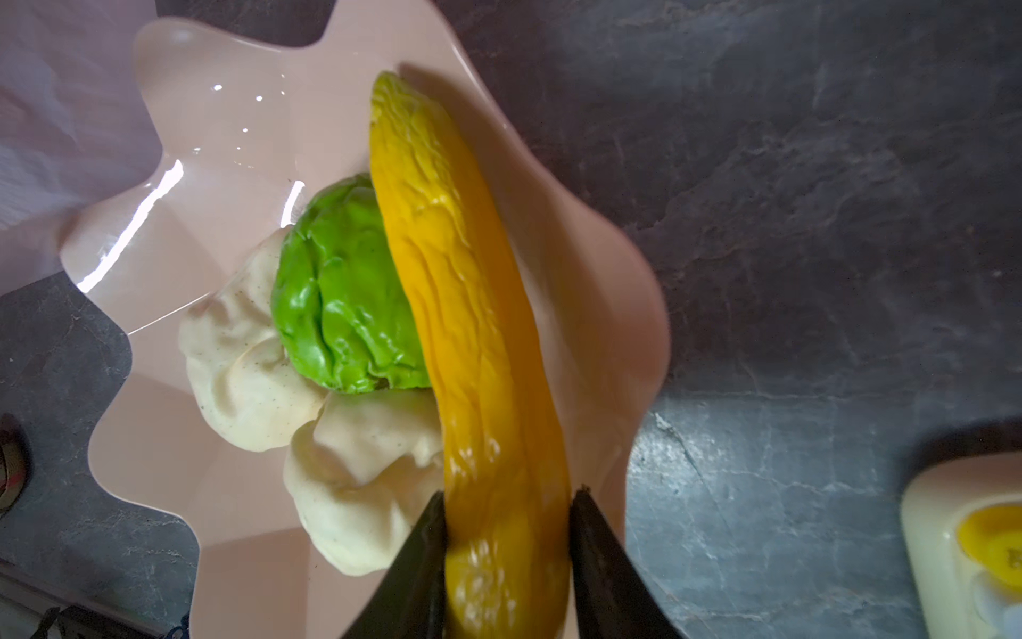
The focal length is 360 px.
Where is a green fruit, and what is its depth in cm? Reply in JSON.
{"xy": [342, 288], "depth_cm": 9.9}
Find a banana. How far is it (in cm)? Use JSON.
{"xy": [459, 277], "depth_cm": 8.1}
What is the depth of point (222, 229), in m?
0.168
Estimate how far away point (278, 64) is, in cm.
12.3
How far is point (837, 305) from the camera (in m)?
0.121
